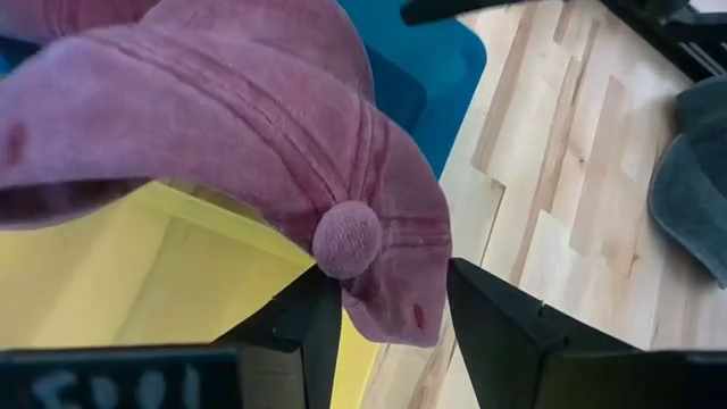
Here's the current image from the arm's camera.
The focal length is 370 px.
Is pixel x=634, y=222 farther from the camera than pixel x=414, y=119? Yes or no? Yes
does pixel x=640, y=195 sit closer to the lens than pixel x=194, y=253 does
Yes or no? No
What's the z-distance of pixel x=130, y=257 from the camera? Reply in plain English. The depth of pixel x=130, y=257 is 9.0 inches.
Which has more distance from the camera: pixel x=475, y=336 or pixel x=695, y=177? Reply in plain English. Between pixel x=695, y=177 and pixel x=475, y=336, the more distant from the lens is pixel x=695, y=177.
what's the real distance pixel x=194, y=253 to pixel x=414, y=119
Reply in plain English. The Euclidean distance from pixel x=194, y=253 to pixel x=414, y=119 measures 7.9 inches.
